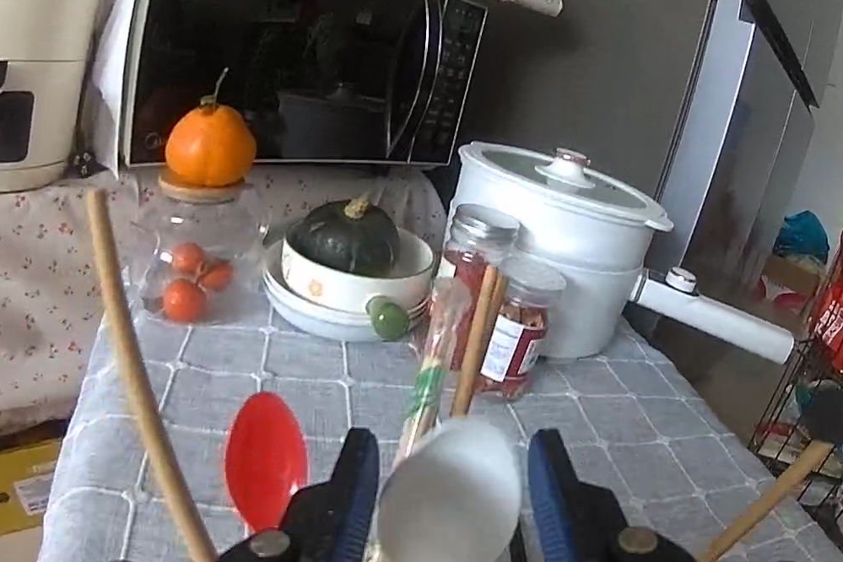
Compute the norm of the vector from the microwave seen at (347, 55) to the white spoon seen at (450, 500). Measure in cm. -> 55.5
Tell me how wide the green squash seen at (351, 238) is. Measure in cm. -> 9.5
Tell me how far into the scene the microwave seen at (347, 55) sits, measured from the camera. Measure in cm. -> 53.5
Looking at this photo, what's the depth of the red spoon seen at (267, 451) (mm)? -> 151
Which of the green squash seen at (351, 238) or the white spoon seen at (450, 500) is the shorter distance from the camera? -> white spoon
